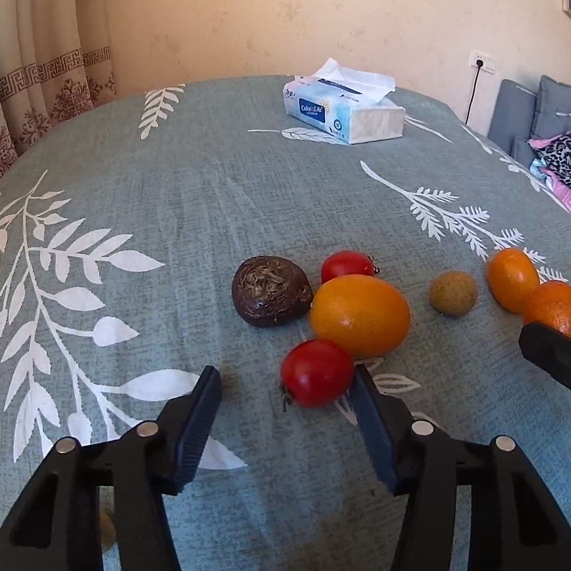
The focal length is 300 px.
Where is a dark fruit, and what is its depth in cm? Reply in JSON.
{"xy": [270, 288], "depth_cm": 13.5}
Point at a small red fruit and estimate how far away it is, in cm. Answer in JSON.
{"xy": [315, 372], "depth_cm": 10.8}
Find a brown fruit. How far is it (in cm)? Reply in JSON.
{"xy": [454, 292], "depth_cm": 13.9}
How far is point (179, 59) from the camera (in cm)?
71.4
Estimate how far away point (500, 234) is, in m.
0.20
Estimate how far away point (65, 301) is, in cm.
14.8
